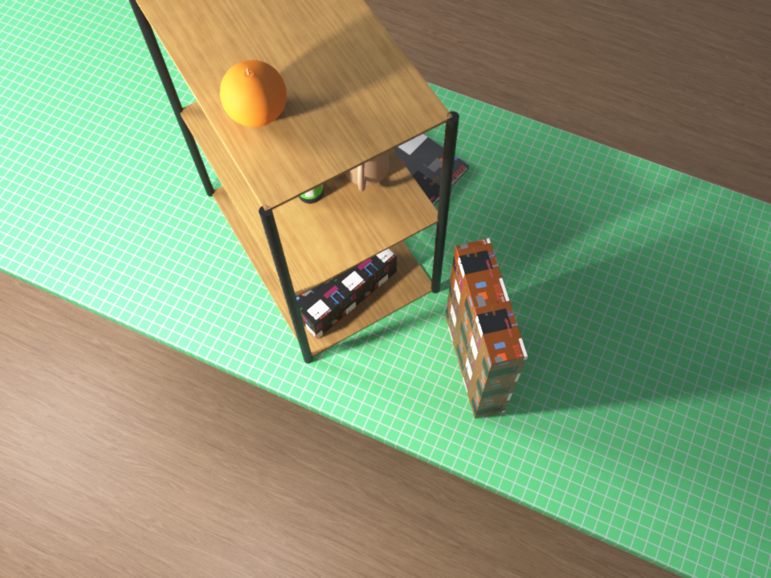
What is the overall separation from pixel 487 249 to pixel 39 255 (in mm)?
899

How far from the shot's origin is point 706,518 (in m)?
1.383

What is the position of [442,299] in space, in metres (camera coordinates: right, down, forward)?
(0.108, 0.019, 1.559)

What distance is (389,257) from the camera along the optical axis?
1514 mm

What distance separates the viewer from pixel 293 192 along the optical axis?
1.029 m

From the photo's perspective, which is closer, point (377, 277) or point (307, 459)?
point (377, 277)

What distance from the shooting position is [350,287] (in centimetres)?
148.9

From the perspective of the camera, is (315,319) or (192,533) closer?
(315,319)

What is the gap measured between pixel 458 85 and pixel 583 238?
1.441 m

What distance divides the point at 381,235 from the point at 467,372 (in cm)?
29.6

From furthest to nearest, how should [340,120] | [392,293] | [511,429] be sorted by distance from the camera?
[392,293] → [511,429] → [340,120]

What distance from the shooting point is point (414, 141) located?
5.545ft

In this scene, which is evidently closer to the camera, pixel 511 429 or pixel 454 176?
pixel 511 429

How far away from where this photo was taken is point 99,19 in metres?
1.860

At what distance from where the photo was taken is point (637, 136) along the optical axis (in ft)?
9.194

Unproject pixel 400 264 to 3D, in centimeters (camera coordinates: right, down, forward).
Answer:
(2.9, -4.7, 158.4)

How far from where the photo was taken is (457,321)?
141.6cm

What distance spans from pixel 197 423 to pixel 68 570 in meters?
0.514

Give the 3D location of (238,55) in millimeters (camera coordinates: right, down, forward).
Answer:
(-201, -319, 1121)

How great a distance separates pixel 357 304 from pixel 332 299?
8.1 centimetres

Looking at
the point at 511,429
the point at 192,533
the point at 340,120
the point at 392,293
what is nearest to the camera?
the point at 340,120

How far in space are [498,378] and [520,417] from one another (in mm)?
221

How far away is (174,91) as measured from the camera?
1.364 m
